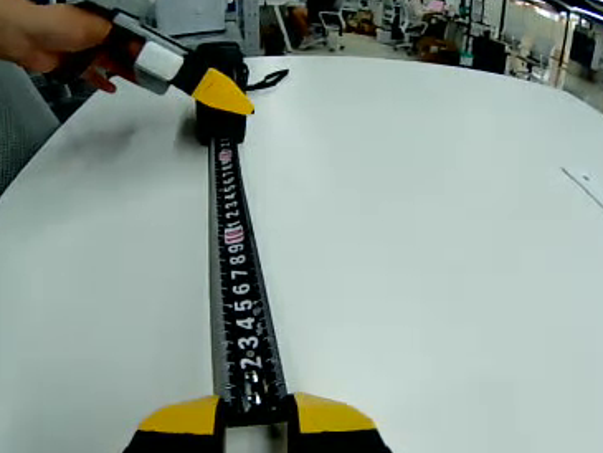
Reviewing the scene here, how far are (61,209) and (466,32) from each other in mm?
5332

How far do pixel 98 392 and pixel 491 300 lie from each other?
0.203m

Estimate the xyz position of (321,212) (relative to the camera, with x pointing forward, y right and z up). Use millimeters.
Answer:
(227, 13, 9)

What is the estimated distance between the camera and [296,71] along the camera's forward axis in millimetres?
515

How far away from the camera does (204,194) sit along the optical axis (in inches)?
9.35

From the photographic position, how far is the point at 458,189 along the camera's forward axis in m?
0.261

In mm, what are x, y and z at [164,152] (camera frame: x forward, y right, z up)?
(287, -120, 66)

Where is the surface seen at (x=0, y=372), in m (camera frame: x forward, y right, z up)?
(0.113, -0.145, -0.073)

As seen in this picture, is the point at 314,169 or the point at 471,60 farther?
the point at 471,60

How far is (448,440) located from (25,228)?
0.289m

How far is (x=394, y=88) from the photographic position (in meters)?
0.473

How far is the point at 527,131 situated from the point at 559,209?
204 mm

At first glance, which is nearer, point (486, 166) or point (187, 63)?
point (187, 63)

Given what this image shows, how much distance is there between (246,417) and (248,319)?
0.043 meters

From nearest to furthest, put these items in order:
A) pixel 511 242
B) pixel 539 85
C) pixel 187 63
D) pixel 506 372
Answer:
pixel 506 372 < pixel 511 242 < pixel 187 63 < pixel 539 85

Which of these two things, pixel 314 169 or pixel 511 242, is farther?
pixel 314 169

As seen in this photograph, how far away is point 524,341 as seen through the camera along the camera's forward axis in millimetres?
151

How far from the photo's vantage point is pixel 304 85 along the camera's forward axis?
45.5cm

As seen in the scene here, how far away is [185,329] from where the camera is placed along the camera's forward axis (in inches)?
5.94

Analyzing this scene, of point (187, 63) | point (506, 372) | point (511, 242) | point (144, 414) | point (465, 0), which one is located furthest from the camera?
point (465, 0)

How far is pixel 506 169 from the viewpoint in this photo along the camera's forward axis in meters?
0.300

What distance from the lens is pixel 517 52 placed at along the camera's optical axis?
4368 millimetres

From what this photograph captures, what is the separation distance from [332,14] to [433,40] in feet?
4.725
